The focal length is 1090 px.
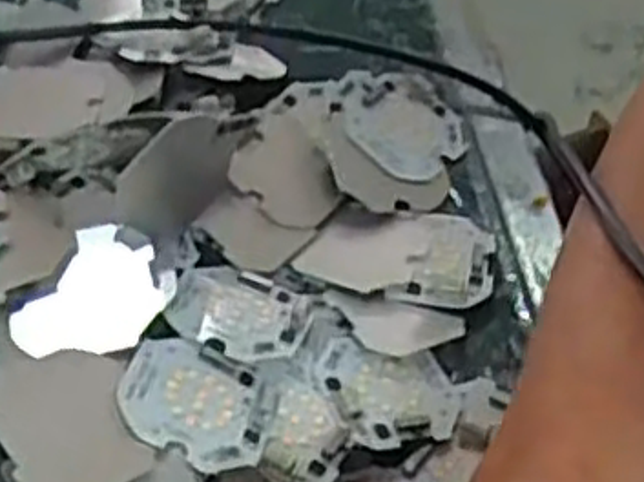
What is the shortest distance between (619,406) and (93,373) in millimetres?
152

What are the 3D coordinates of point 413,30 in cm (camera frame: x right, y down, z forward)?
(4.0, -9.3, 48.0)

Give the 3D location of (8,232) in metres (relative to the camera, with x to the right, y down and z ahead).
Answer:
(-0.103, -0.003, 0.356)

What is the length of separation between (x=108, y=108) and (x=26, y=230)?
0.232 ft

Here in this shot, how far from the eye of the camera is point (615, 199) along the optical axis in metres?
0.346

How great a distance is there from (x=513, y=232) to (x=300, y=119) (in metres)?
0.097

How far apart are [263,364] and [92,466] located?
70mm

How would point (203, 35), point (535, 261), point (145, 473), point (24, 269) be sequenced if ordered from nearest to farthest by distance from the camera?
point (145, 473), point (24, 269), point (535, 261), point (203, 35)

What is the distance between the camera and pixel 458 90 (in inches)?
17.67

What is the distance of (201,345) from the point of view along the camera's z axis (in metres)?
0.350

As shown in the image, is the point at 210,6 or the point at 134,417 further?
the point at 210,6

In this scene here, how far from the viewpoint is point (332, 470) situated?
13.24 inches

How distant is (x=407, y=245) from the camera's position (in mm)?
405

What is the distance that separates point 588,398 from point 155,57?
0.766ft

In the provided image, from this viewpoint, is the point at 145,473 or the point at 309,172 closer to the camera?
the point at 145,473

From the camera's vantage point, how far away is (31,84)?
0.423m

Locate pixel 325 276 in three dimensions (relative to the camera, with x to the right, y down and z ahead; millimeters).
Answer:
(1, 13, 390)

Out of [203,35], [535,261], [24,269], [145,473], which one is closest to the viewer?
[145,473]

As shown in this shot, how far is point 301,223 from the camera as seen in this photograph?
15.97 inches

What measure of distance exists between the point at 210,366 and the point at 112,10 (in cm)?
19.7

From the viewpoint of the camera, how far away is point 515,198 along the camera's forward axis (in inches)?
16.79

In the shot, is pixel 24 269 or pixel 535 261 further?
pixel 535 261

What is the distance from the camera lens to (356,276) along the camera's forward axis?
39.3 cm
